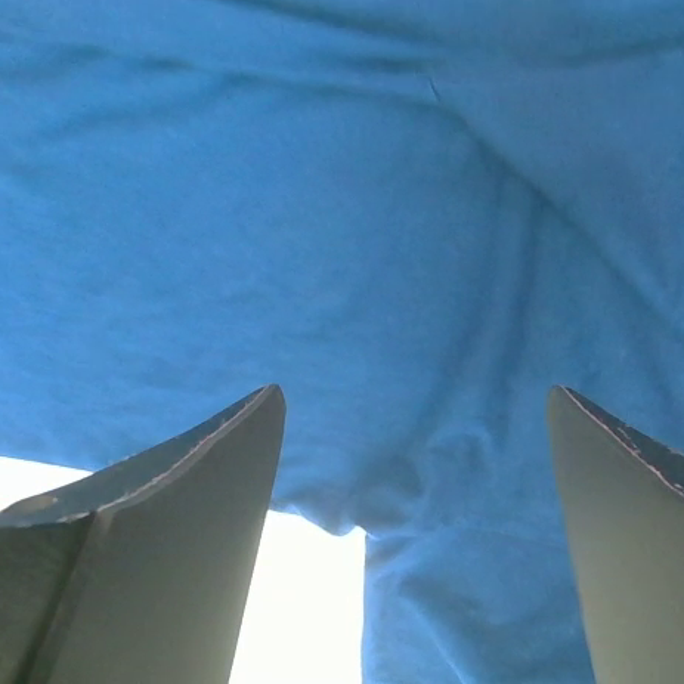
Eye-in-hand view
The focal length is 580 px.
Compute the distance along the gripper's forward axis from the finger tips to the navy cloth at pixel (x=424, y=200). 14.7 centimeters.
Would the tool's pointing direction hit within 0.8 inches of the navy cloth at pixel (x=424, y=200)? No.
